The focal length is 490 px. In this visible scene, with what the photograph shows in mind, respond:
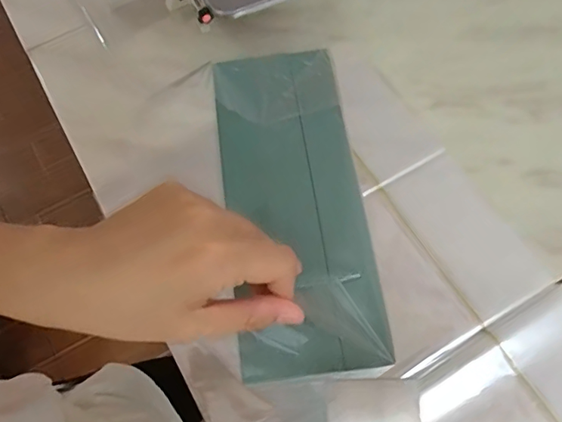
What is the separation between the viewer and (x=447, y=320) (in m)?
0.641

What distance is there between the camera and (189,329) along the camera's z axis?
0.798 feet

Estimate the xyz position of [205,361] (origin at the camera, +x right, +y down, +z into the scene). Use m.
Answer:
(-0.096, 0.192, 0.632)

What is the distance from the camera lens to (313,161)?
1.142 ft

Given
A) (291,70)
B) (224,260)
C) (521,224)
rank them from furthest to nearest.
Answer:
(521,224), (291,70), (224,260)

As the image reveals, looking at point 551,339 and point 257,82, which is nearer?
point 257,82

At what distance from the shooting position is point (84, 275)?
234 mm

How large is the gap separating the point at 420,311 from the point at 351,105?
1.062ft

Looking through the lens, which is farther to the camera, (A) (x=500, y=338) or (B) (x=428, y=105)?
(B) (x=428, y=105)

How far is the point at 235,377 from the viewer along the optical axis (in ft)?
2.061

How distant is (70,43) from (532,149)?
0.809 metres

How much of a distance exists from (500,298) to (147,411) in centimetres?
46.5

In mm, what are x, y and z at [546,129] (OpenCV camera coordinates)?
(408, -125, 759)

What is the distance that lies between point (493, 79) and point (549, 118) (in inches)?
4.13

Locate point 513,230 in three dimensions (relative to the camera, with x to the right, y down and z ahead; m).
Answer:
(0.331, 0.027, 0.703)

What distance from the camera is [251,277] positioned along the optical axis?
0.798 feet

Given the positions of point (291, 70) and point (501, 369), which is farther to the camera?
point (501, 369)

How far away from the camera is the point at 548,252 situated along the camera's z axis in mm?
685

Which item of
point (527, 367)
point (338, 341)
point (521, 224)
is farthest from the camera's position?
point (521, 224)

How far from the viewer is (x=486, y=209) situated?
0.717 meters

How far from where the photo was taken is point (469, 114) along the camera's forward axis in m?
0.771

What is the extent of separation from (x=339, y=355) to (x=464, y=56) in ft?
2.212

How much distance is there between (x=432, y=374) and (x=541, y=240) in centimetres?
24.9
